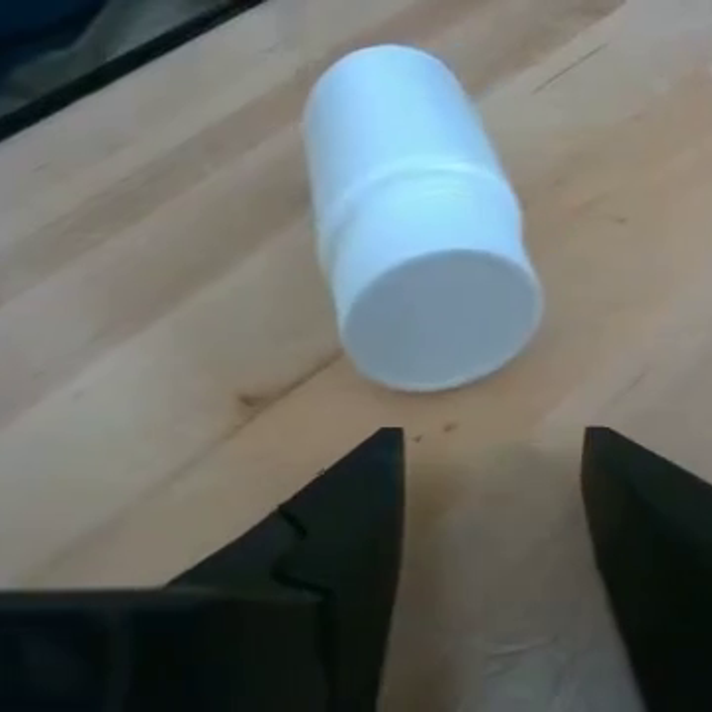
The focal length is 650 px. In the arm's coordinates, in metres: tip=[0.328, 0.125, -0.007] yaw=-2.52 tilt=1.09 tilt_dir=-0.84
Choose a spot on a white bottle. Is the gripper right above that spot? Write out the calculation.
White bottle: at (418, 208)
Where the gripper would land: (517, 484)
Error right in the picture: about -0.009 m
Error up in the picture: about 0.030 m
Picture right, in the arm's axes = (cos(yaw), sin(yaw)) = (cos(-2.52), sin(-2.52)) = (-0.813, -0.582)
Picture up, in the arm's axes = (-sin(yaw), cos(yaw)) = (0.582, -0.813)
Move = error right * picture right + error up * picture up = -0.009 * (-0.813, -0.582) + 0.030 * (0.582, -0.813) = (0.025, -0.019) m
Target = tip + move = (0.328, 0.125) + (0.025, -0.019) = (0.353, 0.106) m
Length of the move = sqrt(0.025^2 + (-0.019)^2) = 0.031 m
Lined up (within 0.02 m)? 0.031 >= 0.02, so no
